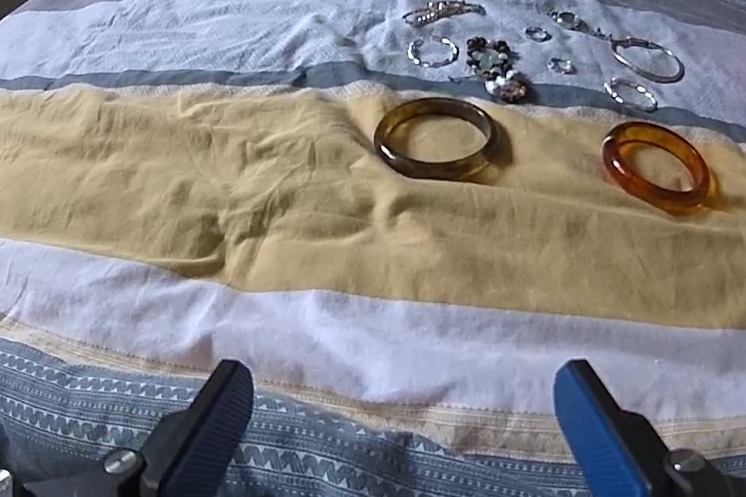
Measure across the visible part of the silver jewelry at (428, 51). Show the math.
True size ≈ 4.1 cm
Opposite edges: (407, 51), (459, 51)
Size in the image = 459 - 407 = 52 px
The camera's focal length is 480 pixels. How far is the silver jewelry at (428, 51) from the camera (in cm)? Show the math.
Depth = focal length × true size / size in the image = 480 × 4.1 / 52 = 37.8 cm
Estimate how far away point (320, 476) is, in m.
0.150
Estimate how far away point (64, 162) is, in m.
0.289
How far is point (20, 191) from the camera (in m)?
0.273
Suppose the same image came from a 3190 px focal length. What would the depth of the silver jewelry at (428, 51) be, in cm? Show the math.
Depth = focal length × true size / size in the image = 3190 × 4.1 / 52 = 251.5 cm
